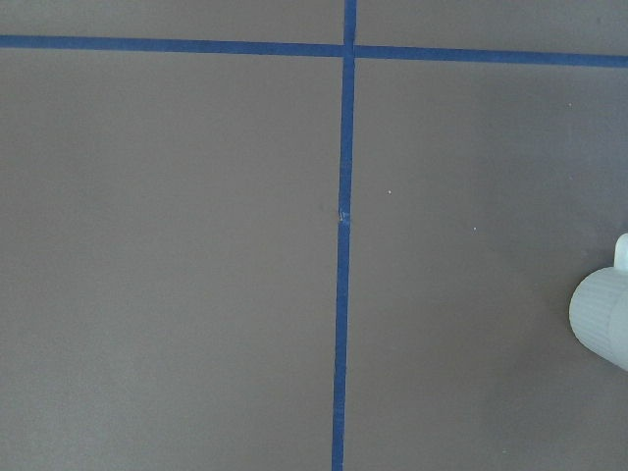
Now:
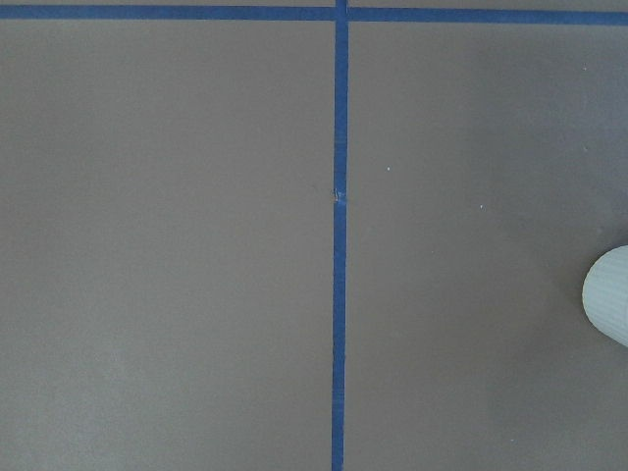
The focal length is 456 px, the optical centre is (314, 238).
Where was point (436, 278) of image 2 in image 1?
[432, 294]
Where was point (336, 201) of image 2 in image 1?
[340, 221]
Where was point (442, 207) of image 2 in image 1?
[438, 228]
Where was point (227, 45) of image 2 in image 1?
[243, 76]
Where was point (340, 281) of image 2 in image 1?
[343, 295]
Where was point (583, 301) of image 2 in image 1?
[570, 318]
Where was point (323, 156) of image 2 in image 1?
[329, 179]
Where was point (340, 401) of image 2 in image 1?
[340, 411]
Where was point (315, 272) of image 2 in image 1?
[319, 286]
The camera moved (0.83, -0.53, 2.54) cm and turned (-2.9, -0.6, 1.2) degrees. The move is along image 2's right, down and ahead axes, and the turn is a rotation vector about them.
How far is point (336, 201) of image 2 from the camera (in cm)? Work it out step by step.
Same point in image 1: (340, 221)
Lens distortion: small
Corrected for the turn = (340, 221) rotated by (2.9, 0.6, -1.2) degrees = (344, 197)
Parallax in x = 344 − 336 = 8 px, too small to triangulate
Estimated depth ≈ 35.2 cm
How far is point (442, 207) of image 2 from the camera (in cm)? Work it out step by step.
Same point in image 1: (438, 228)
Lens distortion: small
Corrected for the turn = (438, 228) rotated by (2.9, 0.6, -1.2) degrees = (443, 202)
Parallax in y = 202 − 207 = -5 px, too small to triangulate
Estimated depth ≈ 35.4 cm
